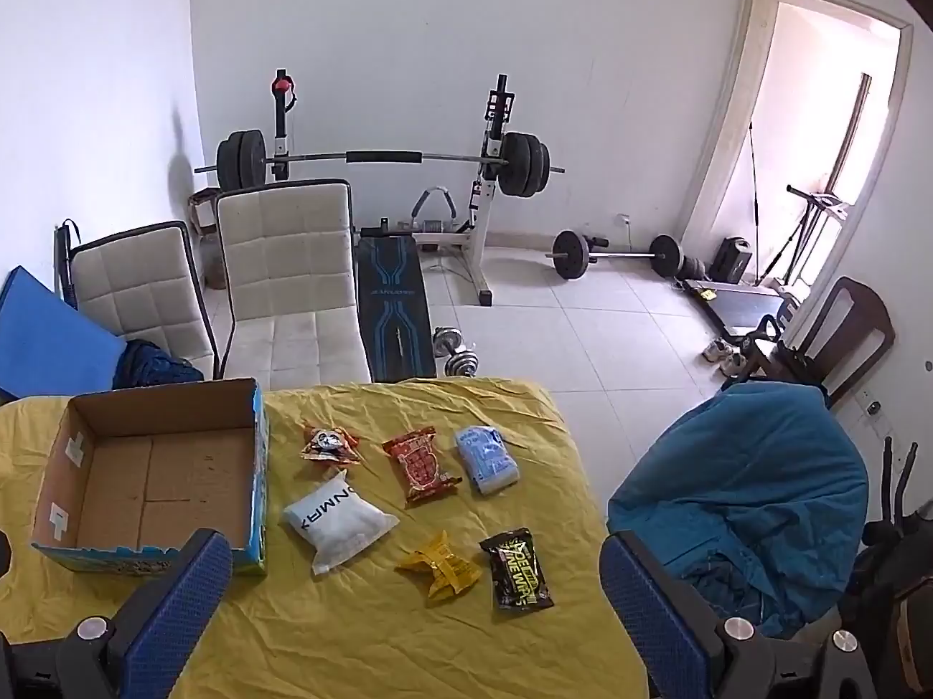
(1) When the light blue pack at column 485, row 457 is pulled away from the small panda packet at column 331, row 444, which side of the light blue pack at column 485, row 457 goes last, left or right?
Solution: Left
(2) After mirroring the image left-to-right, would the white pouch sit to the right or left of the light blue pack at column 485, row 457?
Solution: Right
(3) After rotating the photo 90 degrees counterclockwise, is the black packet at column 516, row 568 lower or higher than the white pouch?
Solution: Higher
